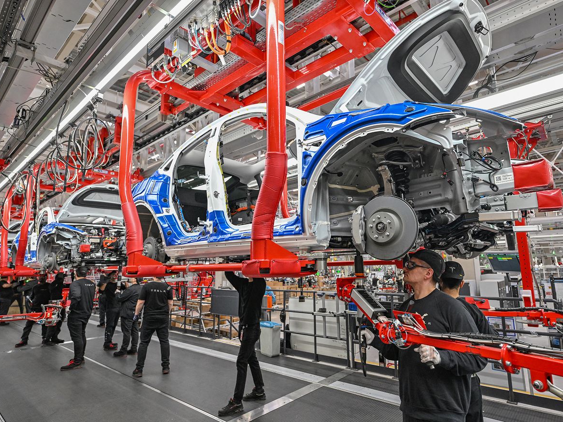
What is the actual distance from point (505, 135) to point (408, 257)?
1033 mm

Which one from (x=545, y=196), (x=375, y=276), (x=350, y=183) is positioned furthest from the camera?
(x=375, y=276)

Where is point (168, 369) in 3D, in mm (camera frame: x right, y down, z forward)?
(-1740, 2429, 5096)

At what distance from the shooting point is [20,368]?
5555 mm

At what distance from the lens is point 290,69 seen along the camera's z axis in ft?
14.1

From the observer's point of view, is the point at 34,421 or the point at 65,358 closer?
the point at 34,421

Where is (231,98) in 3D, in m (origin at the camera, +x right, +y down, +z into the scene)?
(-0.74, -1.68, 4.93)

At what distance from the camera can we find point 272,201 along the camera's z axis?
2.39 meters

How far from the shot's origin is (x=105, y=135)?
24.7ft

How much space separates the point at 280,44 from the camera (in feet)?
8.30

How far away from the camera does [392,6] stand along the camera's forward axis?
3781 mm

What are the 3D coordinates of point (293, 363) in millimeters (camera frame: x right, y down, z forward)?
(199, 2537, 5499)

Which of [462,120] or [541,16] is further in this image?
[462,120]

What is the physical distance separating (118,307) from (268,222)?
20.7ft

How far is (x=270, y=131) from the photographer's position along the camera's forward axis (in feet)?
7.93

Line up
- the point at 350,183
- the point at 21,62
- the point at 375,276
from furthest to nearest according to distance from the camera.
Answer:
the point at 375,276 > the point at 21,62 > the point at 350,183

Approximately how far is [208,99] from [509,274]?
6.75 meters

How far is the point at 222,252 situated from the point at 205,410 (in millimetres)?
1885

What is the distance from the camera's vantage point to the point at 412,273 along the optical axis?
2089 millimetres

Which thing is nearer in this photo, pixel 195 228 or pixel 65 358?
pixel 195 228

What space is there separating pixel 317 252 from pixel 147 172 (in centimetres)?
745

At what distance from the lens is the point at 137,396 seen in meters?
4.14

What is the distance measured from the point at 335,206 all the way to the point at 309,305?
4.26 m
